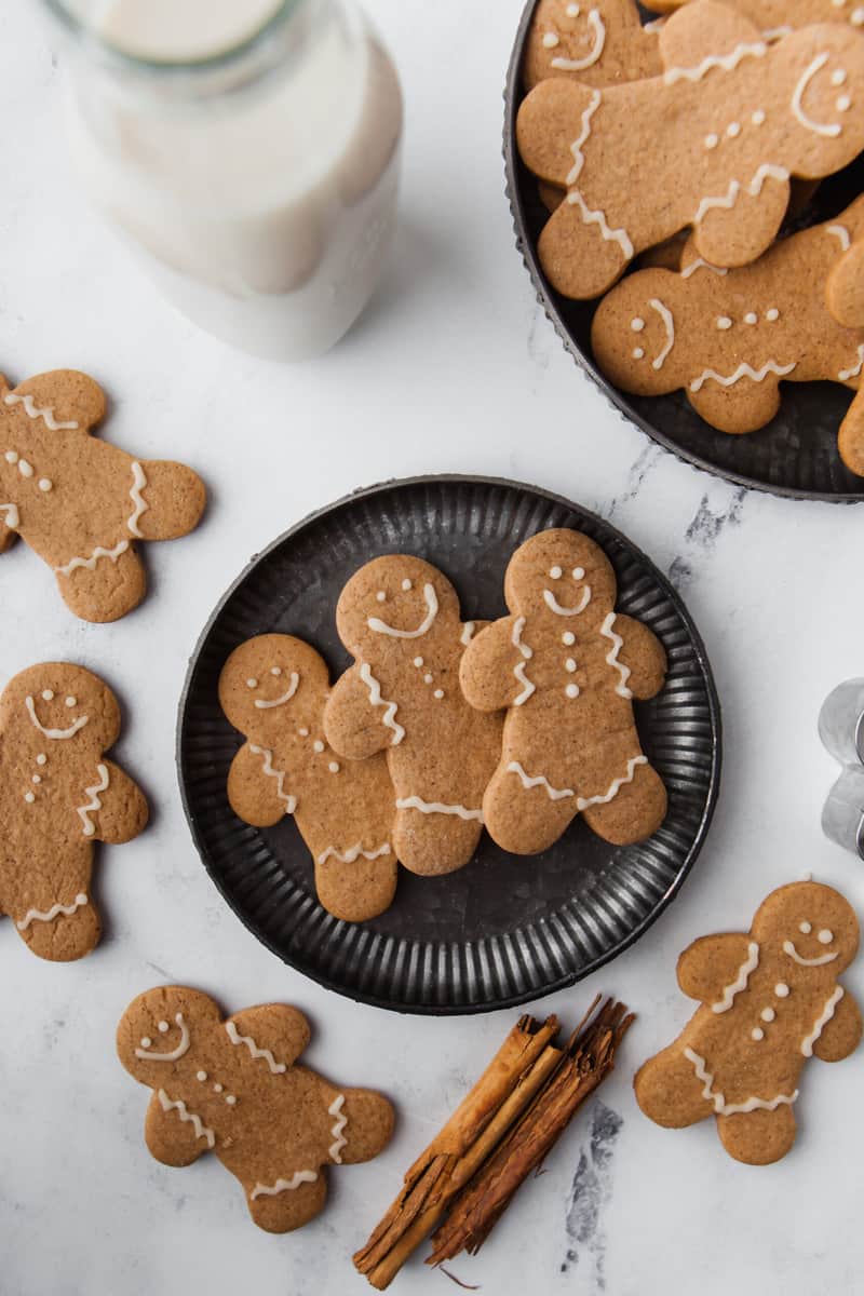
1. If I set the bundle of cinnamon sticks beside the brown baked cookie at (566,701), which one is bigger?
The bundle of cinnamon sticks
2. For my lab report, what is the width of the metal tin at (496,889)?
15.5 cm
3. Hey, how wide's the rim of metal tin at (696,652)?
15.4 cm
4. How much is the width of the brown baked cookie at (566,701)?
5.3 cm
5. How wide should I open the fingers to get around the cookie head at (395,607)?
3.4 cm
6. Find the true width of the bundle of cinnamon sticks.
2.8 cm
